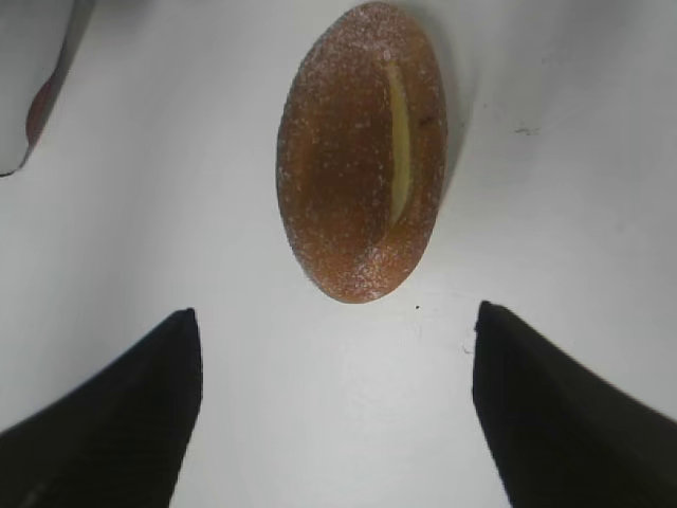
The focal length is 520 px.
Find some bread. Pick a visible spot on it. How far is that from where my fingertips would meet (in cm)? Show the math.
Where the fingertips would meet: at (336, 343), depth ≈ 12.1 cm
Bread: at (362, 148), depth ≈ 17.2 cm
Forward = object depth − fingertip depth = 17.2 − 12.1 = 5.1 cm
Right of the fingertips ≈ 0.8 cm
Down from the fingertips ≈ -5.4 cm
Distance = √(forward² + right² + down²) = √(5.1² + 0.8² + (-5.4)²) = 7.5 cm
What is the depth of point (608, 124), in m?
0.209
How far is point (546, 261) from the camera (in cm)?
22.0
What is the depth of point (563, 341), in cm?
22.2
